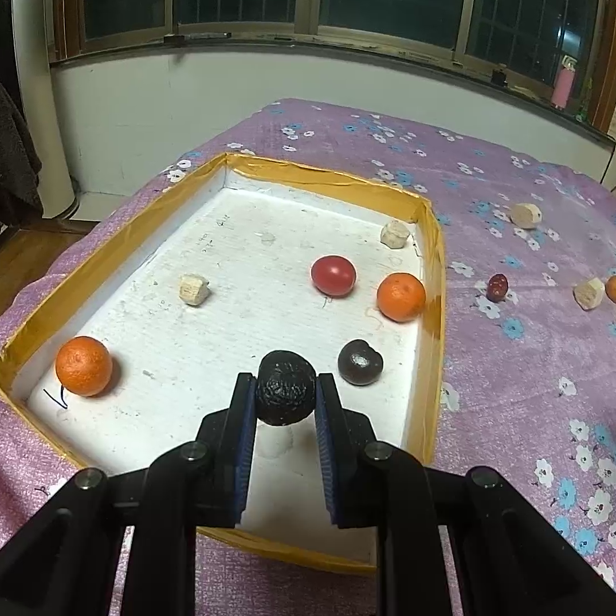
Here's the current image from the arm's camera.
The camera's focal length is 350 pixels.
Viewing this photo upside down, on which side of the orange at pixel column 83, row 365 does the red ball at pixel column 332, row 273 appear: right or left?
left
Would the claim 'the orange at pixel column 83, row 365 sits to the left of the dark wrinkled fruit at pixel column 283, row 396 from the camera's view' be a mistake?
no
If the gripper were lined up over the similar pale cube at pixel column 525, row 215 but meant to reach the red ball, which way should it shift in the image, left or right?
left
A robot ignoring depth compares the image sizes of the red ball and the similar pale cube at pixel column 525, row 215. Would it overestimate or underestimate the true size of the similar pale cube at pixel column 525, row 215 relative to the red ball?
underestimate
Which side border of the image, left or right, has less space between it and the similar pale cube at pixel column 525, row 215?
right
